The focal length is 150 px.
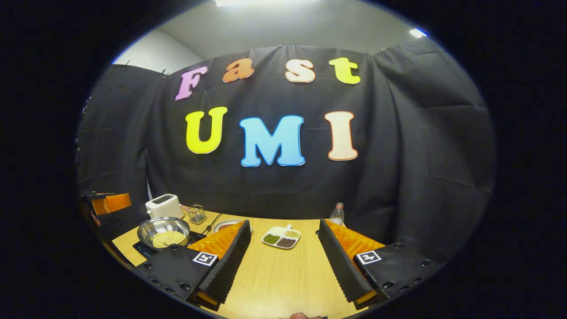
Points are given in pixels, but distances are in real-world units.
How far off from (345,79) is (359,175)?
2.150 feet

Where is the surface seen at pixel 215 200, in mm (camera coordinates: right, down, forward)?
(-442, 266, 796)

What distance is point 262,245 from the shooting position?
512mm

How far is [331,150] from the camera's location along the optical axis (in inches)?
28.12

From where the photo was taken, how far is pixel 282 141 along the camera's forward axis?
72.5cm

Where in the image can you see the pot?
(163, 227)

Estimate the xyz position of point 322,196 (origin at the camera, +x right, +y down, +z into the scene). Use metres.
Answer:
(0.208, 0.212, 0.745)

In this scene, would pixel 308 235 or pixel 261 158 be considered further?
pixel 261 158

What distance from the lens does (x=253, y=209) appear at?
2.565 feet

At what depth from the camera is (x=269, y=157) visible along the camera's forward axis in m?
0.739

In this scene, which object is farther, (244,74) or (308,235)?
(244,74)

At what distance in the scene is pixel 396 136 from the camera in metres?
0.608

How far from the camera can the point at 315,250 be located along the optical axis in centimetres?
46.9

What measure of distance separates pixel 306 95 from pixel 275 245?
84.4 centimetres

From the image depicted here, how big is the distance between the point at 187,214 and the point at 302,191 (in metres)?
0.755

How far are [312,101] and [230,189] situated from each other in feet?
2.398

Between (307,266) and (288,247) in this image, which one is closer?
(307,266)

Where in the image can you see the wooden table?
[283, 279]

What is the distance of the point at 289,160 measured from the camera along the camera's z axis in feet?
2.410
